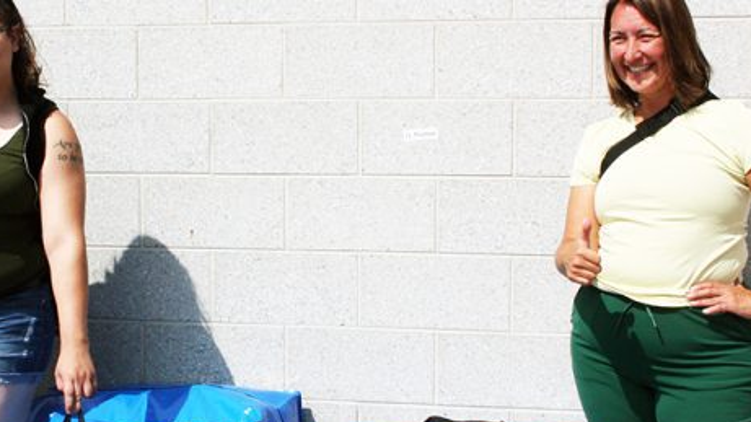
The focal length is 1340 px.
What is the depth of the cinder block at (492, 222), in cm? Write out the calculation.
Edges: (435, 217), (563, 217)
True size ≈ 34.7 cm
Apparent size = 563 - 435 = 128 px
Depth = focal length · true size / apparent size = 1340 · 34.7 / 128 = 363.3 cm
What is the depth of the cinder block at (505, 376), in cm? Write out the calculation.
Edges: (435, 371), (570, 371)
True size ≈ 37.4 cm
Apparent size = 570 - 435 = 135 px
Depth = focal length · true size / apparent size = 1340 · 37.4 / 135 = 371.2 cm
